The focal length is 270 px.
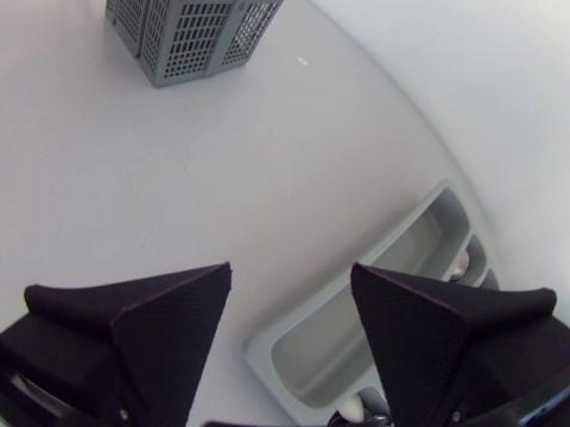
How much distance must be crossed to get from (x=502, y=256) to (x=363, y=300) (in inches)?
28.25

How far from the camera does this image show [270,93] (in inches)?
12.81

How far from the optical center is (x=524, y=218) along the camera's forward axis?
0.467 metres

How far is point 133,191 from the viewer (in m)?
0.202

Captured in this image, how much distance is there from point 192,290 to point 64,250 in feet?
0.534

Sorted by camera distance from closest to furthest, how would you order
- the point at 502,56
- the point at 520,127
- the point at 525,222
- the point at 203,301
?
the point at 203,301
the point at 502,56
the point at 520,127
the point at 525,222

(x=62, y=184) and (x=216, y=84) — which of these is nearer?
(x=62, y=184)

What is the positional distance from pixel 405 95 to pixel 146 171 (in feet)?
1.908

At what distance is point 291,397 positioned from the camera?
0.163 m

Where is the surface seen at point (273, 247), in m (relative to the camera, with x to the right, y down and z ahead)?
(-0.010, 0.031, 0.243)

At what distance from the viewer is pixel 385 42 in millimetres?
522

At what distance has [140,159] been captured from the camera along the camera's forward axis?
21.5 centimetres

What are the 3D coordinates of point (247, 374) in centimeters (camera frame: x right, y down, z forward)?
(-3.1, 12.8, 18.6)

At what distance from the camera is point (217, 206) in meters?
0.233

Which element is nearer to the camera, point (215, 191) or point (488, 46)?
point (215, 191)

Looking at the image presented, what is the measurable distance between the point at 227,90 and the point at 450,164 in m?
0.495

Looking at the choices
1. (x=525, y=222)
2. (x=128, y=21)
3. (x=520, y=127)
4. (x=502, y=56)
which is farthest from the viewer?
(x=525, y=222)

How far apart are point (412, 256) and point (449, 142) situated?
382 millimetres

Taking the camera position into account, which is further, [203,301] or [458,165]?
[458,165]

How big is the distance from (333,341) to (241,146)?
21.3 centimetres

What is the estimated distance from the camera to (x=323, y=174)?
1.011ft

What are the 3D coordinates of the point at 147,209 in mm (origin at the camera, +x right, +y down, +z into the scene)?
(-113, -2, 202)

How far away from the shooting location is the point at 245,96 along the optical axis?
0.302 metres
